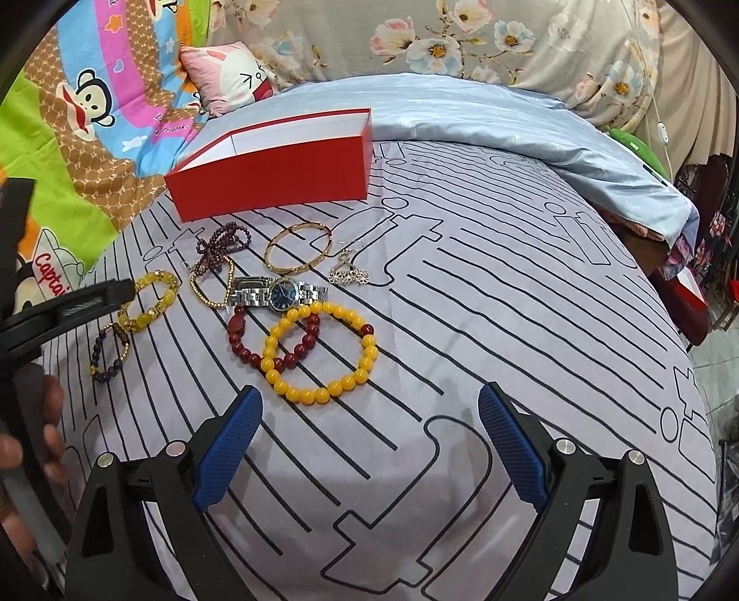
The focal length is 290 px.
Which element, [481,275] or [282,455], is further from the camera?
[481,275]

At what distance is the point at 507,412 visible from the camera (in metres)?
0.089

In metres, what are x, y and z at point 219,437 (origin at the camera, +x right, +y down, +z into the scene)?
(-0.049, 0.041, 0.077)

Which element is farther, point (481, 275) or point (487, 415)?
point (481, 275)

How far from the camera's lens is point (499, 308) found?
0.556 feet

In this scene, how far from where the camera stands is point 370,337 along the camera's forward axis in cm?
15.7

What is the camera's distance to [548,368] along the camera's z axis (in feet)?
0.455

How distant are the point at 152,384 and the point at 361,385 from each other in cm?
14.2

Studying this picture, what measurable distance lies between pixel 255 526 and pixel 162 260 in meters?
0.260

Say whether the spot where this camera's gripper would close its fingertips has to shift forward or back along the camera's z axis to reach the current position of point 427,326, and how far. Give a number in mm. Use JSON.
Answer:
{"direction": "forward", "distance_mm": 37}

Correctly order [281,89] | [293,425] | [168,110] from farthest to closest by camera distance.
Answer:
[281,89] → [168,110] → [293,425]

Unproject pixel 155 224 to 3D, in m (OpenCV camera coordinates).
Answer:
(-0.288, -0.115, 0.290)

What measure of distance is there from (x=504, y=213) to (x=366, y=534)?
271 mm

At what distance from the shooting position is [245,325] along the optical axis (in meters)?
0.174

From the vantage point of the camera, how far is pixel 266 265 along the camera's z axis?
8.36 inches

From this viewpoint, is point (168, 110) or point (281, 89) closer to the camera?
point (168, 110)

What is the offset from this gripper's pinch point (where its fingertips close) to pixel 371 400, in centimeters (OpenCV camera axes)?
(-0.1, 0.8, 0.9)

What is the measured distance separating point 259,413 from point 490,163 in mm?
391

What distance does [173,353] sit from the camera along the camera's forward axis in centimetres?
16.2

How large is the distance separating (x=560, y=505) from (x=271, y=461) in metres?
0.121

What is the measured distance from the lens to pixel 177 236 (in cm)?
26.4

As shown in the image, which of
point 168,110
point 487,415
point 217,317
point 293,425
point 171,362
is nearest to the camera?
point 487,415

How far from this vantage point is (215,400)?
141mm

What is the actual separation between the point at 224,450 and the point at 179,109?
0.945m

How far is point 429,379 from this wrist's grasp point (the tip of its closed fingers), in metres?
0.033

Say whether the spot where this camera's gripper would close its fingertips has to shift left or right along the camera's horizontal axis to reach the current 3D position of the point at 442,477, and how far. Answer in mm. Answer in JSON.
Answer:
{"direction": "right", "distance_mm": 31}

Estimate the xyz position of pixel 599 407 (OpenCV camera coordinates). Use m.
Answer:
(0.130, 0.055, 0.118)
